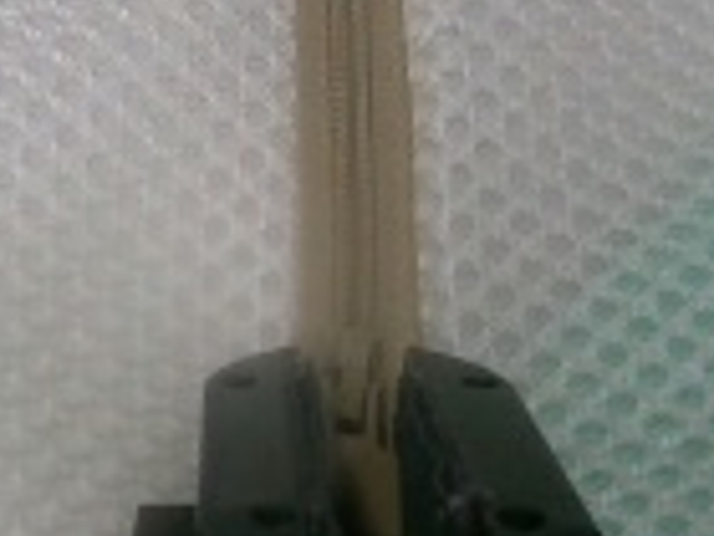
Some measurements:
From where the picture was taken, the surface at (x=38, y=344) is about 0.105 m away.
The Euclidean distance from the surface at (x=38, y=344) to the surface at (x=568, y=329) measures 0.050 m.
The camera's distance to the surface at (x=568, y=329) comes out to 0.105 m.
As far as I can tell, the surface at (x=150, y=441) is 0.101 m from the camera.
Looking through the camera, the surface at (x=675, y=104) is about 0.134 m away.
